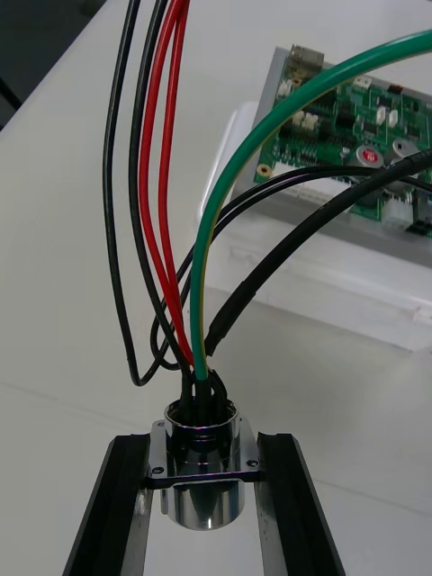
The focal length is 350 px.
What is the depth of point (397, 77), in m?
0.543
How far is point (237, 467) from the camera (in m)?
0.098
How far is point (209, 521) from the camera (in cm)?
9.9
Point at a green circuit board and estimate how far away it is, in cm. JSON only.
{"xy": [339, 122], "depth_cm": 24.7}
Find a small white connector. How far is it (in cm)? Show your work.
Pixel: (396, 214)
Endpoints: (382, 214), (412, 214)
Apparent size = 412 - 382 = 30 px
Real size ≈ 1.7 cm
Depth = focal length × real size / apparent size = 350 × 1.7 / 30 = 19.8 cm
